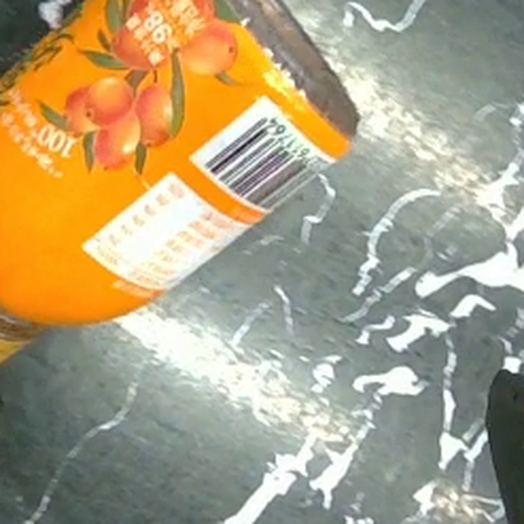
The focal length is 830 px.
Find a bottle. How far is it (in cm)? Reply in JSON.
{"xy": [164, 121], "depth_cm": 16.3}
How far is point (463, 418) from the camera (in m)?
0.286
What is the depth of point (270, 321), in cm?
26.0
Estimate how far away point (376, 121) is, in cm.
24.5
